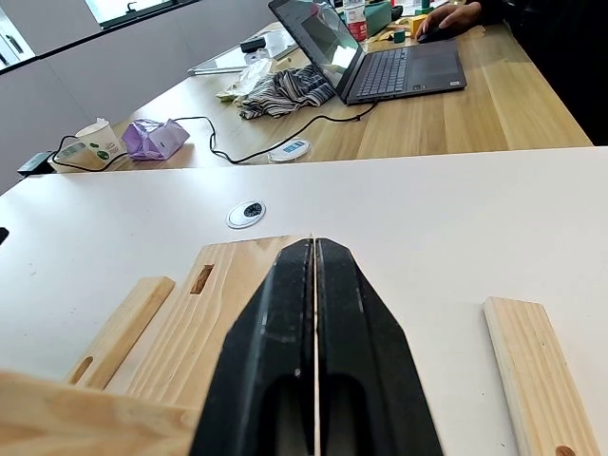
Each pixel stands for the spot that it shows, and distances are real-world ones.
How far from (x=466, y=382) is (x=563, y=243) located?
0.552 ft

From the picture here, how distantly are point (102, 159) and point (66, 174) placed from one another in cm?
10.4

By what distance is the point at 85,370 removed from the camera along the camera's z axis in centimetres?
27.1

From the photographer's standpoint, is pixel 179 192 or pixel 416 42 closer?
pixel 179 192

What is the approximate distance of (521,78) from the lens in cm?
52.6

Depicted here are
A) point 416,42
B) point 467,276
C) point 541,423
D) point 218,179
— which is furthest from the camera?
point 416,42

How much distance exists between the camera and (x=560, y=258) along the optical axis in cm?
25.9

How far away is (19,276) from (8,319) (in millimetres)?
98

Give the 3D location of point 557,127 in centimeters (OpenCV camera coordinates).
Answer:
(34.6, -15.2, 40.5)

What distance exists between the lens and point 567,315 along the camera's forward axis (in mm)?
223

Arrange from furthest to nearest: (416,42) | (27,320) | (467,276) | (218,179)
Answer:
(416,42), (218,179), (27,320), (467,276)

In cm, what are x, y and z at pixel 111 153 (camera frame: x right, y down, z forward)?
(-49.9, -20.5, 72.2)

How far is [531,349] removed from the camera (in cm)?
19.9

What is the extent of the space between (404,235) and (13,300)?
0.553m

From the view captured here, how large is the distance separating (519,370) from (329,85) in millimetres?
661

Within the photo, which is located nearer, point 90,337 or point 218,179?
point 90,337

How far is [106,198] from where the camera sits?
576 millimetres

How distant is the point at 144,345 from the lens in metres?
0.282

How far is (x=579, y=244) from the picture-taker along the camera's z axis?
0.264m

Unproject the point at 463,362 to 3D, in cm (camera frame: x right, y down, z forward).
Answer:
(11.4, 9.6, 21.9)

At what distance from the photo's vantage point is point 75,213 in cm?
56.7

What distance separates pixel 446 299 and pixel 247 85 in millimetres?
808

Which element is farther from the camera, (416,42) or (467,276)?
(416,42)
